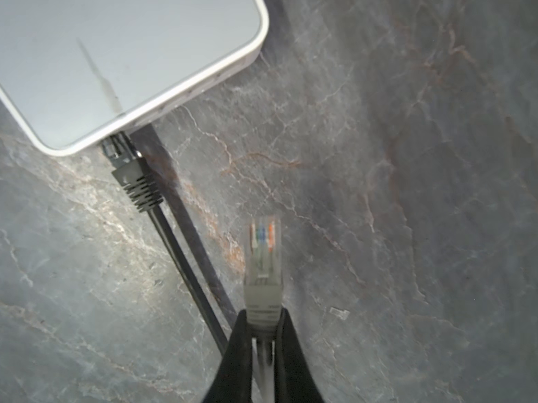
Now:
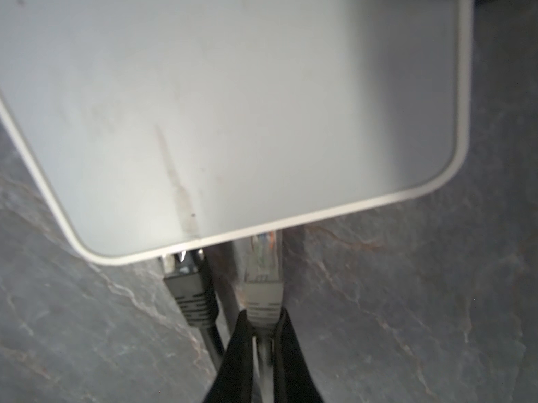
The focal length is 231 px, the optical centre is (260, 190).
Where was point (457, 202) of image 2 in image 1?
[341, 126]
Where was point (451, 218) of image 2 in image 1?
[340, 137]
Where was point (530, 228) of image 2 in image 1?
[388, 139]
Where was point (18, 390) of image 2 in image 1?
[13, 352]
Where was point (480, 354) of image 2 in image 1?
[385, 240]
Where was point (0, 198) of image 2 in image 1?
[12, 158]
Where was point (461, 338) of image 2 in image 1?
[369, 229]
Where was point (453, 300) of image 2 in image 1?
[356, 199]
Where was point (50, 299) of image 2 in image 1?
[51, 245]
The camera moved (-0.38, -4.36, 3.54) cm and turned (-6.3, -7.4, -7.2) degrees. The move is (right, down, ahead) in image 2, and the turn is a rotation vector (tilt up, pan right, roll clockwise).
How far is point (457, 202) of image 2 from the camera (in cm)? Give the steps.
Same point in image 1: (341, 126)
Lens distortion: small
With the camera's turn undone = (341, 126) rotated by (6.3, 7.4, 7.2) degrees = (390, 107)
Disparity in y = 107 − 202 = -95 px
Pixels from centre = 107 − 190 = -83 px
Depth = (focal length × move down − pixels from centre × move ahead) ÷ disparity = (231 × (-4.36) − (-83) × 3.54) ÷ (-95) = (-1007.16 − (-293.82)) ÷ (-95) = -713.34 ÷ (-95) = 7.5 cm
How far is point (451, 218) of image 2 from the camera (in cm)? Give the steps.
Same point in image 1: (340, 137)
Lens distortion: small
With the camera's turn undone = (340, 137) rotated by (6.3, 7.4, 7.2) degrees = (387, 119)
Disparity in y = 119 − 218 = -99 px
Pixels from centre = 119 − 190 = -71 px
Depth = (focal length × move down − pixels from centre × move ahead) ÷ disparity = (231 × (-4.36) − (-71) × 3.54) ÷ (-99) = (-1007.16 − (-251.34)) ÷ (-99) = -755.82 ÷ (-99) = 7.6 cm
